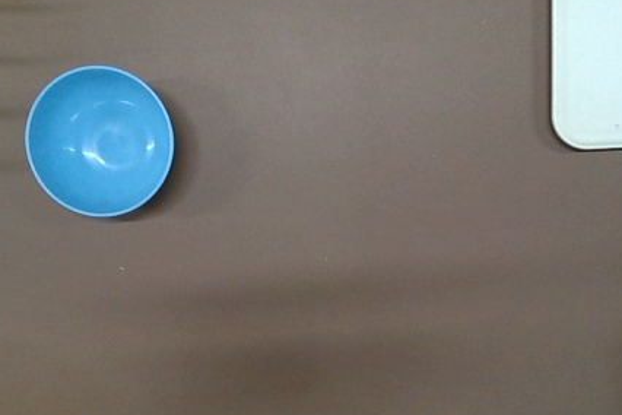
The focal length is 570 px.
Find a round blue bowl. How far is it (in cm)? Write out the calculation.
Pixel: (98, 129)
Opposite edges: (99, 66), (99, 216)
Size in the image = 216 - 66 = 150 px
Actual size ≈ 13.5 cm
Distance from the camera = focal length × actual size / size in the image = 570 × 13.5 / 150 = 51.3 cm
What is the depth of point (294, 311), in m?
0.569
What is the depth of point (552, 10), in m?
0.532
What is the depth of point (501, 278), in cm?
56.1
